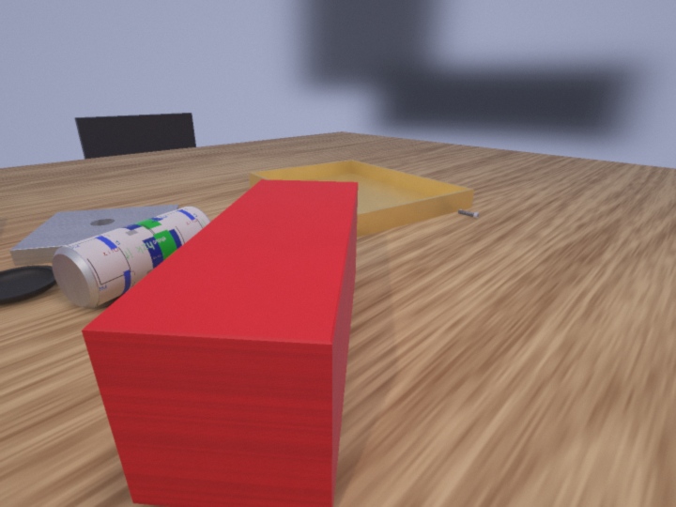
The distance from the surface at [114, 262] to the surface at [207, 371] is 22 cm.
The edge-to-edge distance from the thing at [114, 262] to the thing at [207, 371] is 6 cm.
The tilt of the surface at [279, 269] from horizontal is 0 deg.
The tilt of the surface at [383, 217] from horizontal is 90 deg.
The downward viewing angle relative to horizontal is 23 deg.
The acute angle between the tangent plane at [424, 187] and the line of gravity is 0 deg.
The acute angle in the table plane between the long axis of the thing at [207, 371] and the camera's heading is 5 deg.
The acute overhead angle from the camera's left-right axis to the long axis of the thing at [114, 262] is 63 deg.
